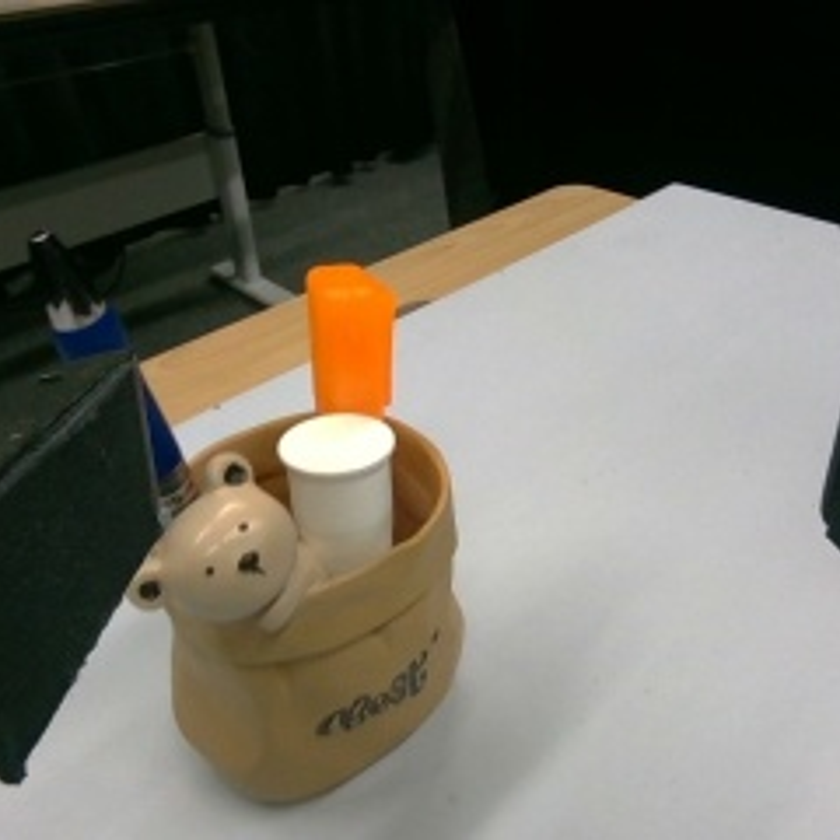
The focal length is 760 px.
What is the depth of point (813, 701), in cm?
22.5
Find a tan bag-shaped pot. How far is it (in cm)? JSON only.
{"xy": [327, 677], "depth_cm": 18.0}
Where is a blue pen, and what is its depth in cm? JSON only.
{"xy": [92, 334], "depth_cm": 13.5}
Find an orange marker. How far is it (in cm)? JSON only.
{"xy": [348, 341], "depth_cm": 18.4}
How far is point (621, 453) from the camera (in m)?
0.324
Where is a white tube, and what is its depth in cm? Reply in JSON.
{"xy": [337, 484], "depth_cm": 16.7}
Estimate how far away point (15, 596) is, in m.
0.068
